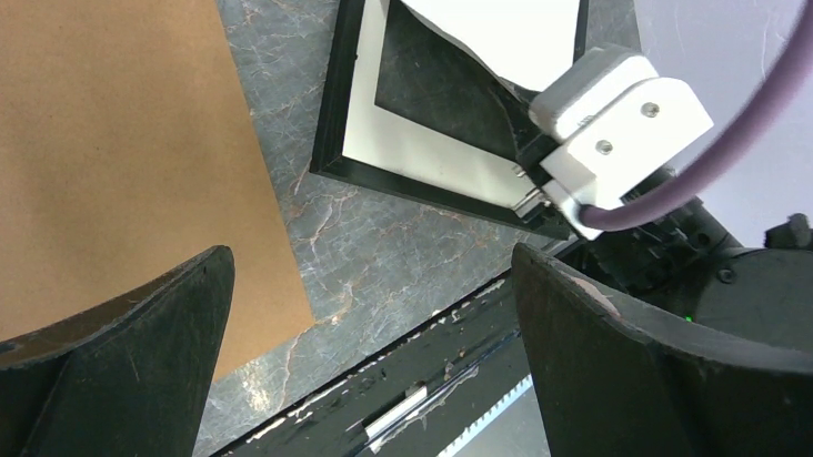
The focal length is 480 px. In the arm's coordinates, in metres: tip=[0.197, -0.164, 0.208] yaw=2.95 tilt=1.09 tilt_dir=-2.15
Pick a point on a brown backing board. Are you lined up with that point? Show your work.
Brown backing board: at (82, 171)
Where the gripper would land if it went straight down: (190, 241)
Offset right in the image ≈ -0.062 m
Offset up in the image ≈ 0.042 m
Image right, in the arm's axes = (cos(yaw), sin(yaw)) = (cos(2.95), sin(2.95)) = (-0.982, 0.190)
Image up, in the arm's axes = (-sin(yaw), cos(yaw)) = (-0.190, -0.982)
Move = offset right * image right + offset up * image up = -0.062 * (-0.982, 0.190) + 0.042 * (-0.190, -0.982) = (0.053, -0.053) m
Target = tip + move = (0.197, -0.164) + (0.053, -0.053) = (0.250, -0.217) m
Length of the move = sqrt(0.053^2 + (-0.053)^2) = 0.075 m
Lined up (within 0.02 m)? 0.075 >= 0.02, so no
